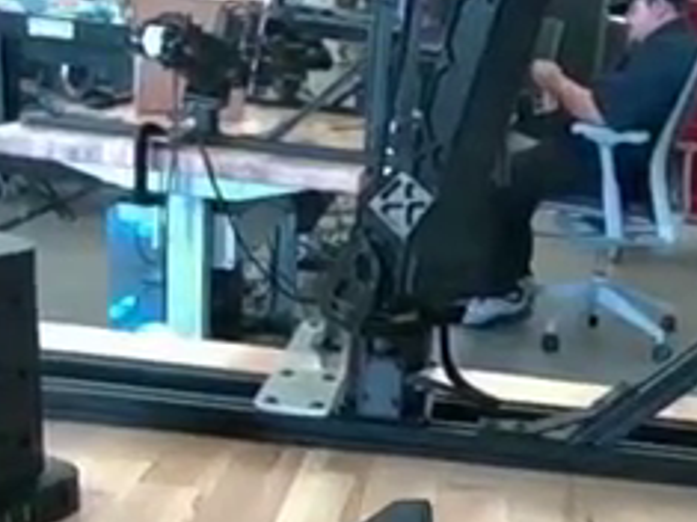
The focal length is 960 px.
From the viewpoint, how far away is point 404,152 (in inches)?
23.20

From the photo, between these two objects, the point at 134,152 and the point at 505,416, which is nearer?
the point at 505,416

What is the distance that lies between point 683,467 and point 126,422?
1.201 feet

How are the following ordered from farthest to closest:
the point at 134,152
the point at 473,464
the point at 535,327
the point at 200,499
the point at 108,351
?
1. the point at 535,327
2. the point at 134,152
3. the point at 108,351
4. the point at 473,464
5. the point at 200,499

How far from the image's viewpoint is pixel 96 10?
13.372 feet

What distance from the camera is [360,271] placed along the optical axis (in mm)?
621

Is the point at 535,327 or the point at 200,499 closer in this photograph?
the point at 200,499

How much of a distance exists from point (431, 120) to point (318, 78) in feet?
8.11

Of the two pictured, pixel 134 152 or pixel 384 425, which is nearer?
pixel 384 425

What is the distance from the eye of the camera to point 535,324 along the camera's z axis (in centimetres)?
328.3

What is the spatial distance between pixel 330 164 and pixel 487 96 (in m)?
1.56

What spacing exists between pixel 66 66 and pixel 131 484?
12.030ft

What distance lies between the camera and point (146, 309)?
2411 millimetres

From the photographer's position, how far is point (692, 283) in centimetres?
359.6

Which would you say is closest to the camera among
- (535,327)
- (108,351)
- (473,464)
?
(473,464)

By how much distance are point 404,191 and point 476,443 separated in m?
0.17

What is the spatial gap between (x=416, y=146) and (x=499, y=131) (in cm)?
5.0

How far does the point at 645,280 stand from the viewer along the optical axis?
11.838ft

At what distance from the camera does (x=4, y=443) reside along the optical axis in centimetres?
51.4

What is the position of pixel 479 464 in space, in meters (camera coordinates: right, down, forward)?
(0.085, 0.133, 0.620)

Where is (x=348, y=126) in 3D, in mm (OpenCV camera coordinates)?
(11, -336, 2529)

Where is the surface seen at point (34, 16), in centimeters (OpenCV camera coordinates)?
(-116.4, -91.6, 409.3)

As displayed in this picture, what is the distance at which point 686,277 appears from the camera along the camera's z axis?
3.67 meters
